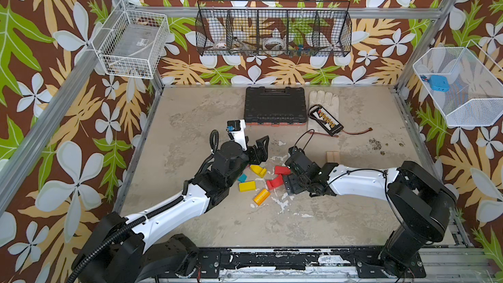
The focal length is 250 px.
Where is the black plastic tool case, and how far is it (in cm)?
(287, 105), 109.7 cm
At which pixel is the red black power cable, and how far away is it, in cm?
(370, 128), 107.1 cm
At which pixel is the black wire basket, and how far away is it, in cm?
(237, 28), 99.2 cm
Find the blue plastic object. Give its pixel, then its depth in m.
(438, 82), 0.875 m
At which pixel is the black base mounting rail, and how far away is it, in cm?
(210, 262), 75.5 cm
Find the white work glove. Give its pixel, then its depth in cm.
(330, 102), 114.9 cm
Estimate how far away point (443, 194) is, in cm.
48.9
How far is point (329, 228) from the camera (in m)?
0.828
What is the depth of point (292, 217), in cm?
84.8
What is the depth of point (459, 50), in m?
0.881
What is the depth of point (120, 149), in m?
0.949
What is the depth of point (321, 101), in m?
1.153
